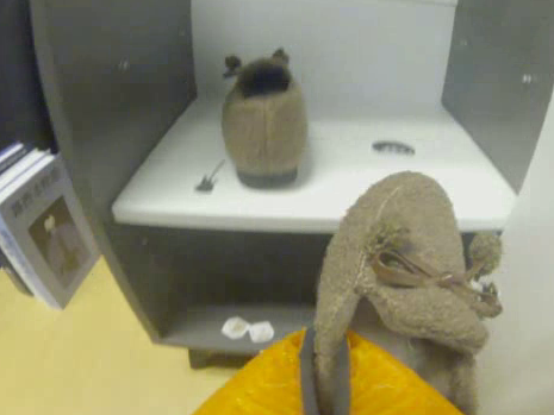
Q1. Work out how much farther the yellow floor at pixel (58, 383) lies from the camera than the shoe cabinet at pixel (95, 38) does. No need to be exact.
A1. Roughly 8 inches

Q2. How far is the shoe cabinet at pixel (95, 38) to the point at (268, 109)? No need to be exact.
A2. Roughly 6 inches

Q3. What's the range from the camera to the white shelf at pixel (332, 199)? No need to be exact.
A3. Roughly 12 inches

Q4. Need depth of the point at (230, 130) from the camera. No need to be exact.
A4. Roughly 11 inches

Q5. need distance the white shelf at pixel (332, 199) to the yellow floor at pixel (58, 383)
No need to be exact.
A5. Roughly 20 inches

Q6. In this picture, how far from the camera is the point at (387, 33)? No need to be exact.
A6. Roughly 16 inches

Q7. How much distance separates the camera from the point at (266, 266)? No need to be exact.
A7. Roughly 20 inches

Q8. Depth check: is the point at (284, 385) in front of the point at (521, 413) from the camera's point of view?
A8. Yes

